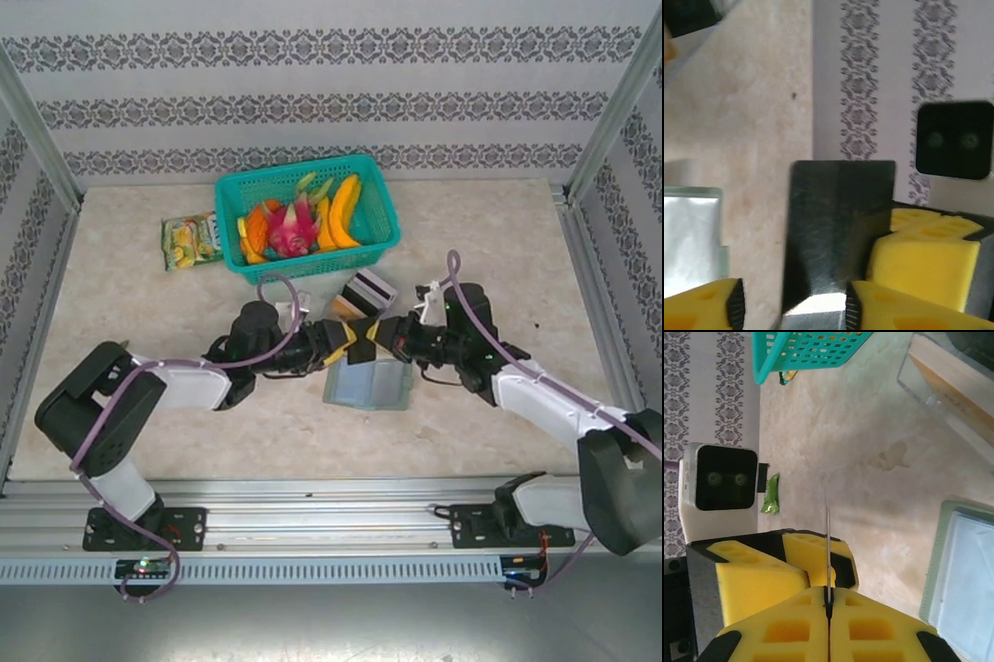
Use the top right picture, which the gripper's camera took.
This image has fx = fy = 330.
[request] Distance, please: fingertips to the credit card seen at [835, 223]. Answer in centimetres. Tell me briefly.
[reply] Something like 2.4 centimetres.
